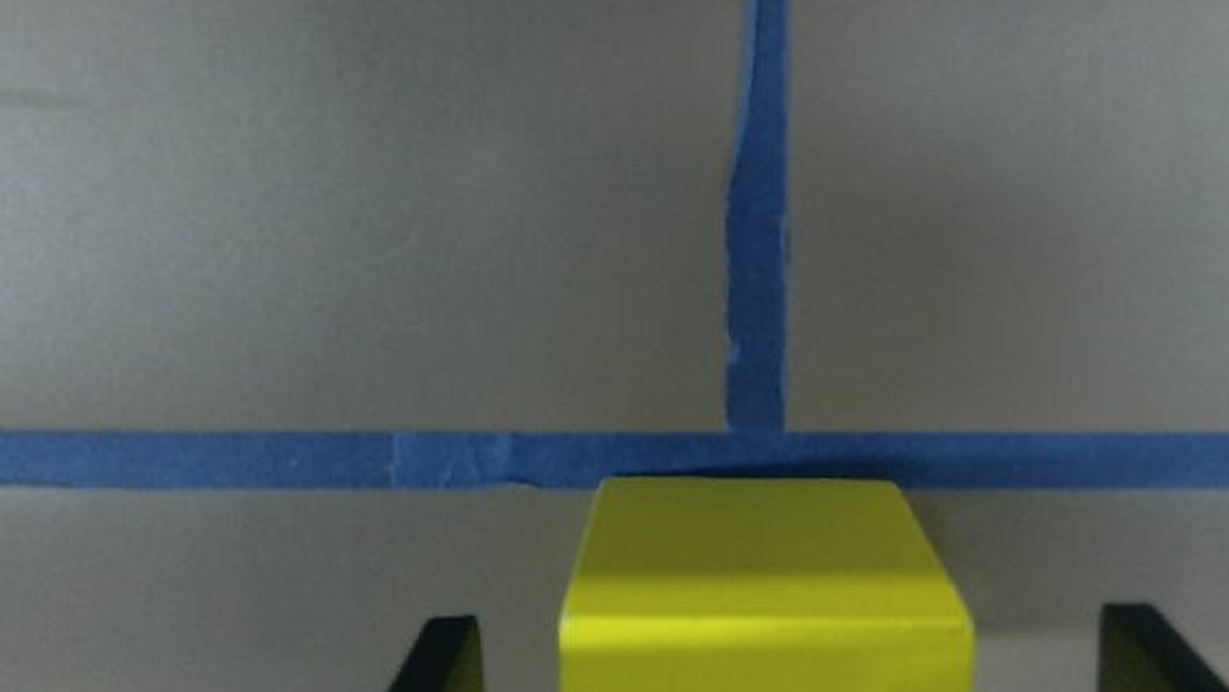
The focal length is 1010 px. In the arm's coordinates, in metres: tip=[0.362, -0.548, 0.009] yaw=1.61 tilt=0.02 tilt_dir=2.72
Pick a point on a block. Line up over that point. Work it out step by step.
Block: at (769, 636)
Spot straight below the gripper: (783, 633)
Error right in the picture: about -0.004 m
Error up in the picture: about 0.018 m
Picture right, in the arm's axes = (cos(yaw), sin(yaw)) = (cos(1.61), sin(1.61)) = (-0.039, 0.999)
Picture up, in the arm's axes = (-sin(yaw), cos(yaw)) = (-0.999, -0.039)
Move = error right * picture right + error up * picture up = -0.004 * (-0.039, 0.999) + 0.018 * (-0.999, -0.039) = (-0.018, -0.005) m
Target = tip + move = (0.362, -0.548) + (-0.018, -0.005) = (0.344, -0.553) m
Length of the move = sqrt((-0.018)^2 + (-0.005)^2) = 0.019 m
Already lined up (within 0.02 m)? 0.019 < 0.02, so yes
